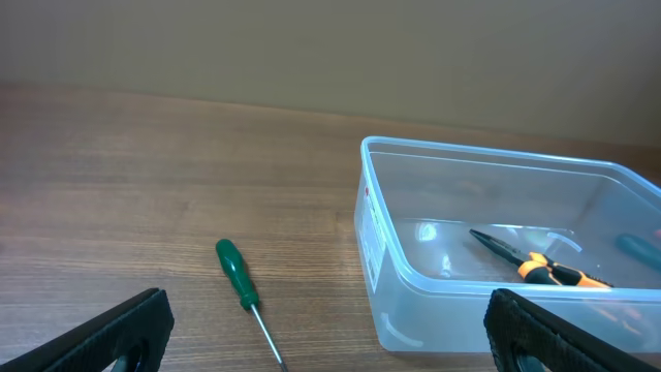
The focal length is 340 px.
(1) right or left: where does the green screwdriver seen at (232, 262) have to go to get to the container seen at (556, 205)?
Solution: Right.
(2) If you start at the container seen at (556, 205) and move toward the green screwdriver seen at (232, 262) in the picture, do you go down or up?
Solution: Down.
